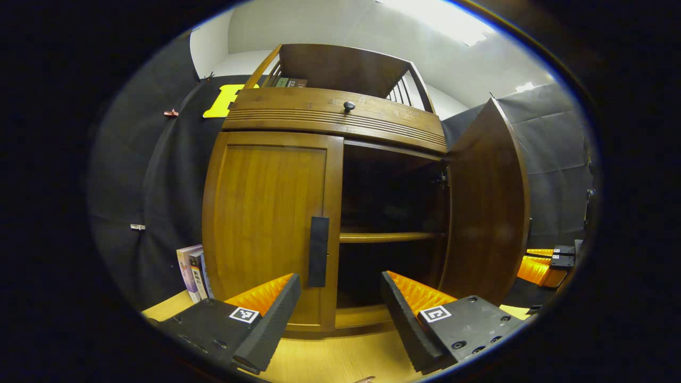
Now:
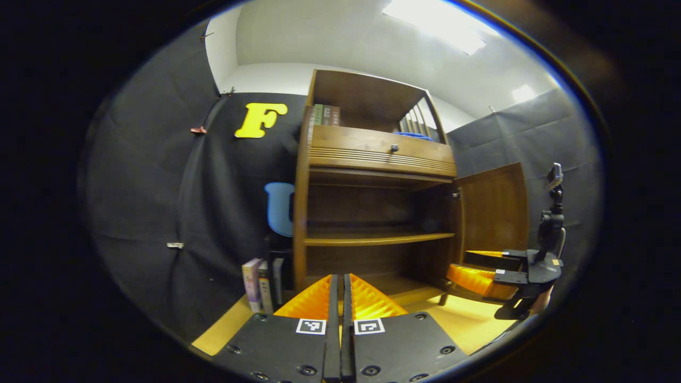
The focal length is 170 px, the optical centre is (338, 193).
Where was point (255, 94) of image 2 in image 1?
[232, 77]
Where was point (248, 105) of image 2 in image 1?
[222, 87]
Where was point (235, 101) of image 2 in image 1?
[211, 84]
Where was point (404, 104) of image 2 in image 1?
[385, 79]
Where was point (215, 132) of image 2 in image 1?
[186, 115]
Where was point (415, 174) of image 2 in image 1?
[382, 142]
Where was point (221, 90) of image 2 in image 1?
[201, 75]
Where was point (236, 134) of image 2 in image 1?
[204, 114]
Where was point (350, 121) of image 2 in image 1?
hidden
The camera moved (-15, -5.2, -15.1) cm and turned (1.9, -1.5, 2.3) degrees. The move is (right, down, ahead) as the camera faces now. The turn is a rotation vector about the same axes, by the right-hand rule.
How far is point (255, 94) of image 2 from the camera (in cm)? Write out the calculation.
Same point in image 1: (232, 77)
Lens distortion: too large to triangulate
Depth ≈ 91.3 cm
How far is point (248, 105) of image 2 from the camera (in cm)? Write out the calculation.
Same point in image 1: (222, 87)
Lens distortion: too large to triangulate
Depth ≈ 88.2 cm
